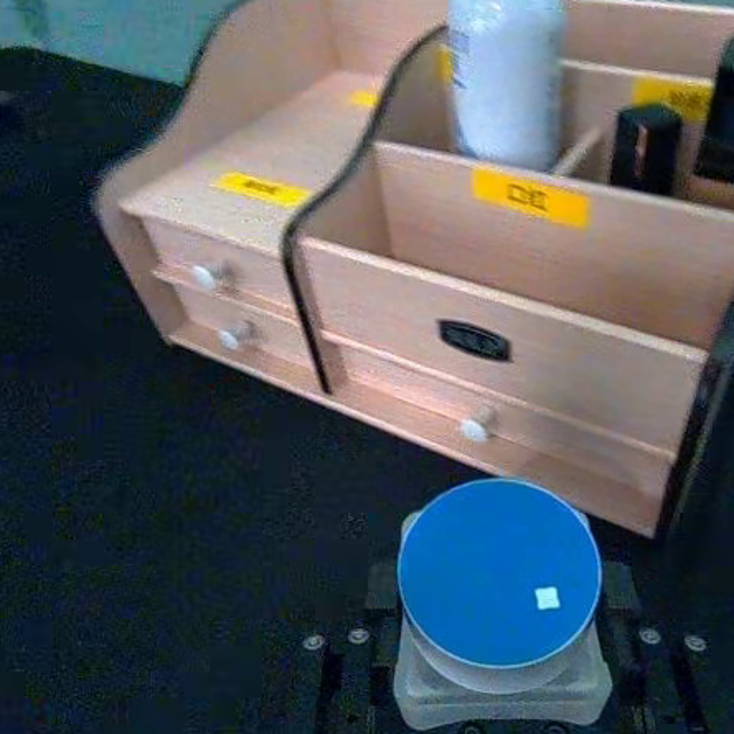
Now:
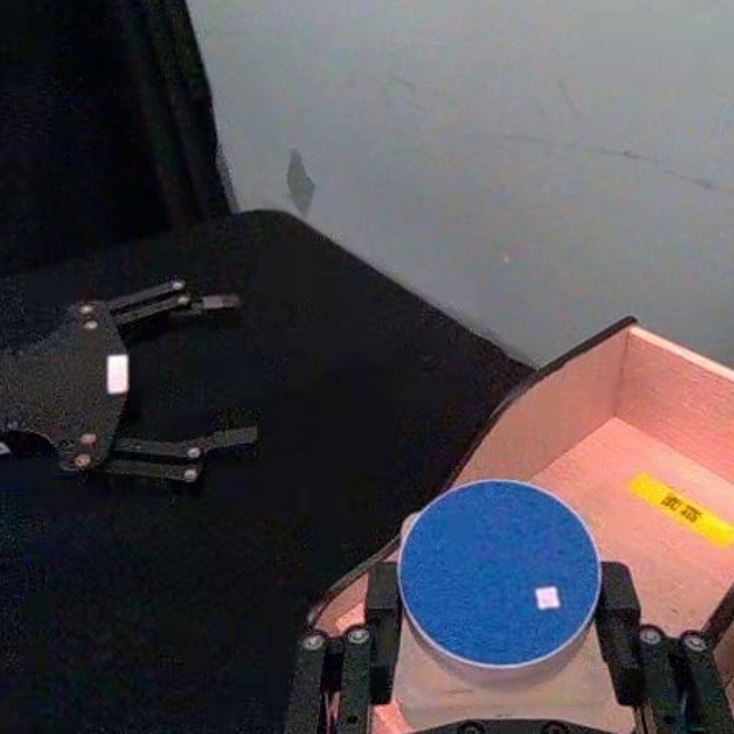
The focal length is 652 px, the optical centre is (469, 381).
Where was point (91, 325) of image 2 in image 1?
out of view
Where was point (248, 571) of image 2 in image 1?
[61, 281]
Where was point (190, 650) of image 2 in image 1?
[21, 335]
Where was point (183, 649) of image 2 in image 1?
[14, 335]
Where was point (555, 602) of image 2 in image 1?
moved
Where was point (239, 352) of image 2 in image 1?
[9, 151]
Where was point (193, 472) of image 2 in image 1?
out of view
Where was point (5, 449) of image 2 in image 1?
out of view
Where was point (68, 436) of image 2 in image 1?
out of view
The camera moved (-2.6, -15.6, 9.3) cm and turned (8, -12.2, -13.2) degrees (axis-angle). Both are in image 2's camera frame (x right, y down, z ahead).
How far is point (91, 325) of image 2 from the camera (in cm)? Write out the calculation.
Match in image 1: out of view, so can't triangulate
Depth by eye ≈ 29.4 cm
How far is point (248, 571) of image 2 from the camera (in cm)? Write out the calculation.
Match in image 1: (61, 281)
Lens distortion: small
With the camera's turn undone = (61, 281) rotated by (-8, 12.2, 13.2) degrees = (257, 312)
Disparity in y = 312 - 571 = -259 px
Pixels from centre = 312 - 381 = -69 px
Depth = (focal length · move down - pixels from centre · move ahead) / disparity = (652 · (-15.6) - (-69) · 9.3) / (-259) = (-10171.2 - (-641.7)) / (-259) = -9529.5 / (-259) = 36.8 cm
